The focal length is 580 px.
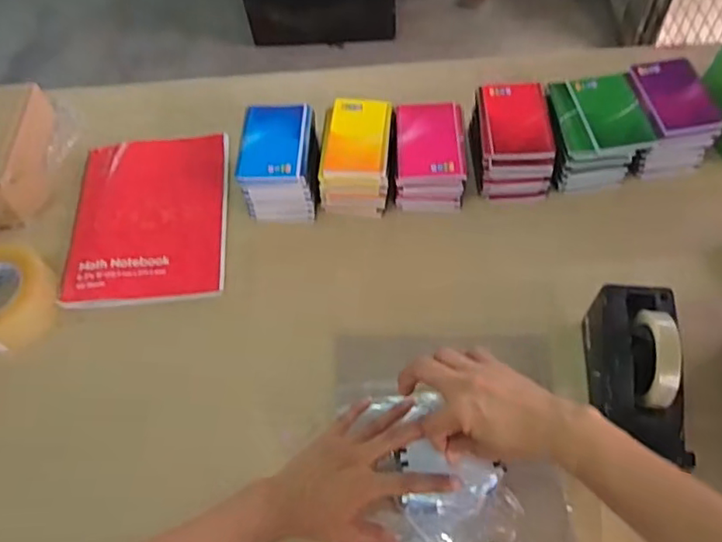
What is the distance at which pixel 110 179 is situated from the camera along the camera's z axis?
90.8cm

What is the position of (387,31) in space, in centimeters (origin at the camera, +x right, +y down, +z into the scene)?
(11.8, -108.3, 262.8)

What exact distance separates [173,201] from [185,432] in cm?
34.6

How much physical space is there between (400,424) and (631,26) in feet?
7.973

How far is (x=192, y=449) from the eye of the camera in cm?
72.0

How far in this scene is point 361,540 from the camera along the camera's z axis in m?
0.519

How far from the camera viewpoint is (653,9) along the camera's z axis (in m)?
2.259

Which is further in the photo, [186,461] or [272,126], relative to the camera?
[272,126]

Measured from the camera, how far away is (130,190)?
89.0 cm

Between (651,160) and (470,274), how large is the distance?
1.039ft

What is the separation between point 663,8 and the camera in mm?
2221

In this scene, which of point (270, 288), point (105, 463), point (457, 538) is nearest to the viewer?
point (457, 538)

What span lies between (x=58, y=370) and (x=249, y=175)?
0.356 meters

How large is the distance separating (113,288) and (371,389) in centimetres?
38.0

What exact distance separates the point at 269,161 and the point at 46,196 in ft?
1.254

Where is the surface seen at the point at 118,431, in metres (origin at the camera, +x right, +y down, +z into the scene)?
(-0.299, 0.197, 0.716)

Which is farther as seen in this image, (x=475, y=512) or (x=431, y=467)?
(x=475, y=512)

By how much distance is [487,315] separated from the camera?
2.632ft

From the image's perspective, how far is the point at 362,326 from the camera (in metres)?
0.789

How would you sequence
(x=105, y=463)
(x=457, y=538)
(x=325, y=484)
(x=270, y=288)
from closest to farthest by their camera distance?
(x=325, y=484) → (x=457, y=538) → (x=105, y=463) → (x=270, y=288)

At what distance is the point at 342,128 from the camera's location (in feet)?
2.668

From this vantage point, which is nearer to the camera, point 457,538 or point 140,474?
point 457,538

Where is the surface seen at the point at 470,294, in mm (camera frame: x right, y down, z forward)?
(156, 34, 831)
